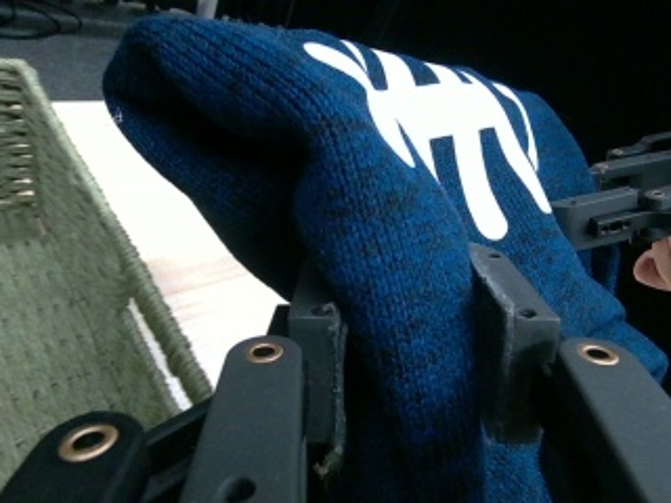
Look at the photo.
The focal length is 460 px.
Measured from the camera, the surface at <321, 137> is 0.08 m away.
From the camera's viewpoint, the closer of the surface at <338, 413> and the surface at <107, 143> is the surface at <338, 413>.
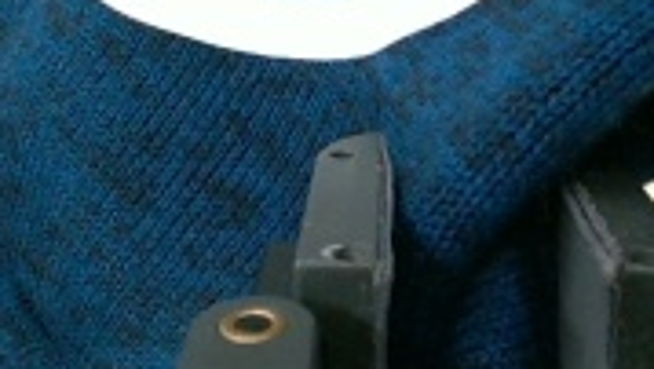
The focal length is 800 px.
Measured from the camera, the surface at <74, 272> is 0.15 m away.
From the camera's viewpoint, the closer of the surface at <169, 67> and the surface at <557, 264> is the surface at <557, 264>.
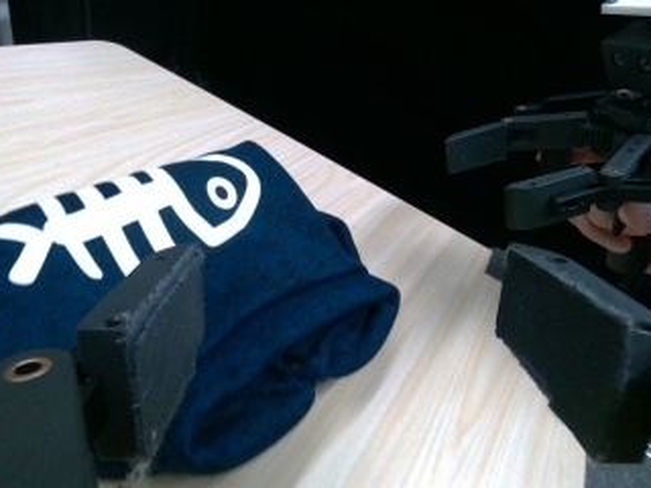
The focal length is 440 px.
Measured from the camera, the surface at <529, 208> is 0.21 m away.
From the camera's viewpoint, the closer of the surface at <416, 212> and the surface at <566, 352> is the surface at <566, 352>.
